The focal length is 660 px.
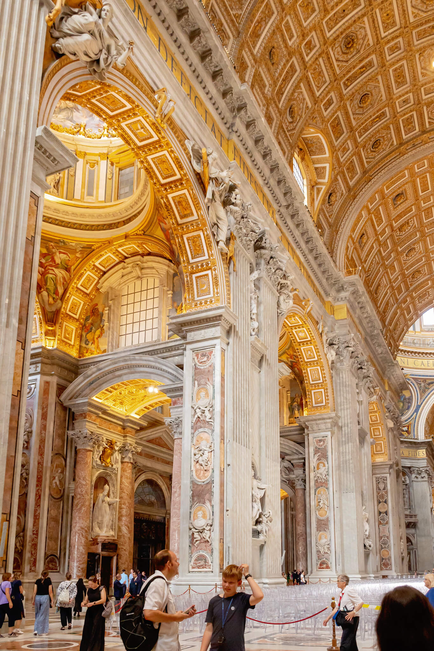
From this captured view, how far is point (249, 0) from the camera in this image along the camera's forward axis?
12.9 m

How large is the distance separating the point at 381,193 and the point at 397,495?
1324 cm

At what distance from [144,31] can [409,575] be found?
988 inches

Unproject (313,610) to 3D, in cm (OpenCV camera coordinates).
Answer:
(138, 410, 950)

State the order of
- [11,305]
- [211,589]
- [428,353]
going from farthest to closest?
[428,353], [211,589], [11,305]

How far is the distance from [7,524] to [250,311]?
779 centimetres

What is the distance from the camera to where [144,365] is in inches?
602

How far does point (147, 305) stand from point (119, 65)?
886cm

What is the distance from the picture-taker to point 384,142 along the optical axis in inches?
856

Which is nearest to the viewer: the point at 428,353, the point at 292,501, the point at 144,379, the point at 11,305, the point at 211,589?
the point at 11,305

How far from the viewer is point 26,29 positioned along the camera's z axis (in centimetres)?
642

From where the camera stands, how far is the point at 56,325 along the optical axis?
16.4 metres

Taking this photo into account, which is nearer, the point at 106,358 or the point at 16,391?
the point at 16,391

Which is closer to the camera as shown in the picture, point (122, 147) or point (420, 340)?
point (122, 147)

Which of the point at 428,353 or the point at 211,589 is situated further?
the point at 428,353

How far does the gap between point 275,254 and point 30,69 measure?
8189 mm

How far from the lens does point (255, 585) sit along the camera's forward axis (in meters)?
3.87

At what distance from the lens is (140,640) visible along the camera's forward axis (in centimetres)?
350

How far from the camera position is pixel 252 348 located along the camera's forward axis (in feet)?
42.2

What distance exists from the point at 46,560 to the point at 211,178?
9.20 metres

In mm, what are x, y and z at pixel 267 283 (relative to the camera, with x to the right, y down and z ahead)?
(1054, -884, 13883)

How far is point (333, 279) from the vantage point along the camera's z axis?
20422 millimetres

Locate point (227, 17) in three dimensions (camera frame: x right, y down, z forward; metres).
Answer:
(0.21, -5.86, 12.59)
